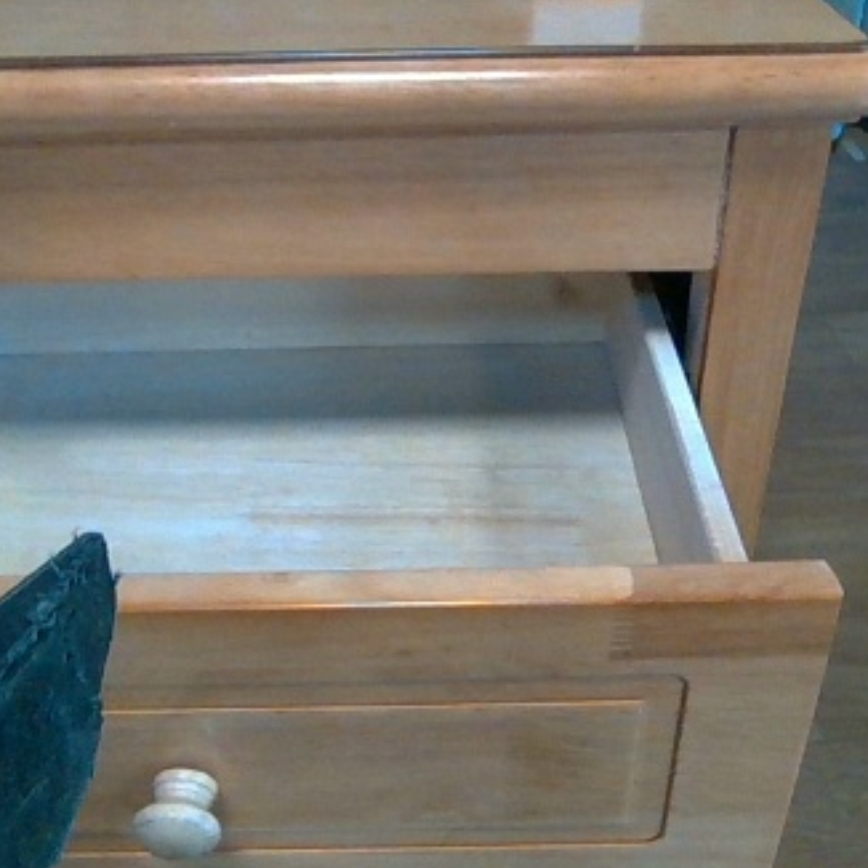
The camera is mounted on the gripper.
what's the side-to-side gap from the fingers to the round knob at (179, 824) left by 8.2 centimeters
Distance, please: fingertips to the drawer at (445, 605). approx. 18.2 centimeters
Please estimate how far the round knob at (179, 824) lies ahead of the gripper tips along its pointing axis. approx. 10.7 centimeters
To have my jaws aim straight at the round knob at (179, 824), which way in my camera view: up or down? down
